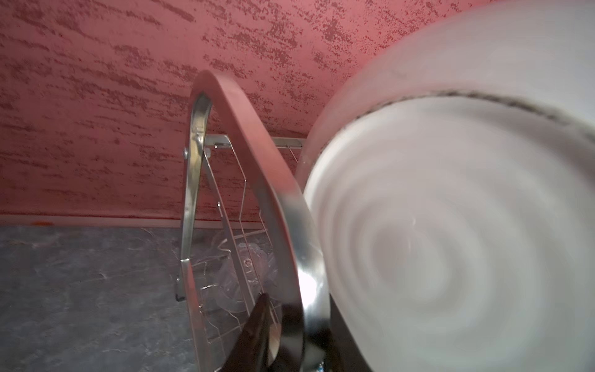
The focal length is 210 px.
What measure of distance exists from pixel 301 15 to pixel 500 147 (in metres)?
0.290

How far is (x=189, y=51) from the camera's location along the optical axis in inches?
10.63

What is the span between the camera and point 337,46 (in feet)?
1.008

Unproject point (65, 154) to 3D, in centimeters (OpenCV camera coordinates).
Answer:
(-36.0, -4.5, 32.8)

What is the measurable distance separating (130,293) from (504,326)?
479 millimetres

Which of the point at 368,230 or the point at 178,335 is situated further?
the point at 178,335

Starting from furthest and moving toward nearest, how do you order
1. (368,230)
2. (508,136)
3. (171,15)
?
(171,15)
(368,230)
(508,136)

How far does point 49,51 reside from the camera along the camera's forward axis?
0.240 m

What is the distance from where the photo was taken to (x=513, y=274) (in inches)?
2.49

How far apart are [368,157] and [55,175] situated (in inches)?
19.88

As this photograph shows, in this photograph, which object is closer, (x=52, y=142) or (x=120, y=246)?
(x=52, y=142)

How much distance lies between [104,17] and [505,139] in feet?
1.172

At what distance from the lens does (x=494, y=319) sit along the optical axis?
0.068 metres

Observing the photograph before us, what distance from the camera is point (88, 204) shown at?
0.408 metres

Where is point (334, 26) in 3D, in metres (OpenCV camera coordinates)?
(0.054, -0.204, 0.288)

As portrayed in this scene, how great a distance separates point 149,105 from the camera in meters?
0.305

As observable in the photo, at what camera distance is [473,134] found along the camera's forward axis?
6.4 centimetres

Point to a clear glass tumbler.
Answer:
(245, 267)
